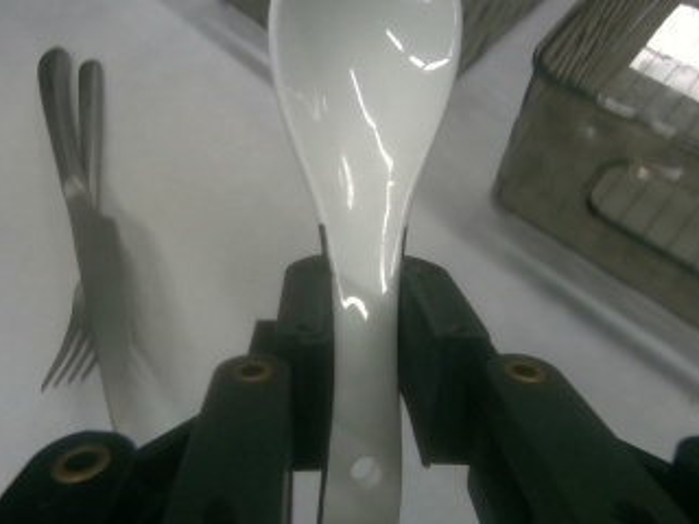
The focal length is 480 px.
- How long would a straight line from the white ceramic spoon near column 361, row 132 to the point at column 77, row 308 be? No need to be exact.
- 17 cm
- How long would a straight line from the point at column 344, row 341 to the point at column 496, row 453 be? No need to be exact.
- 3 cm
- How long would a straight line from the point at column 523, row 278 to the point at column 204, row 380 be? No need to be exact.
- 14 cm
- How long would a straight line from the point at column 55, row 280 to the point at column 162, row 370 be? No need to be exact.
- 7 cm
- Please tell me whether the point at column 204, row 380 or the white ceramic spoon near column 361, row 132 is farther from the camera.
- the point at column 204, row 380
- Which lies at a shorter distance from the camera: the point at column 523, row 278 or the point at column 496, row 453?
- the point at column 496, row 453
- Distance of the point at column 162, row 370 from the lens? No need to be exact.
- 19 cm
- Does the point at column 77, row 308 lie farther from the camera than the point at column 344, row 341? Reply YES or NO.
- YES
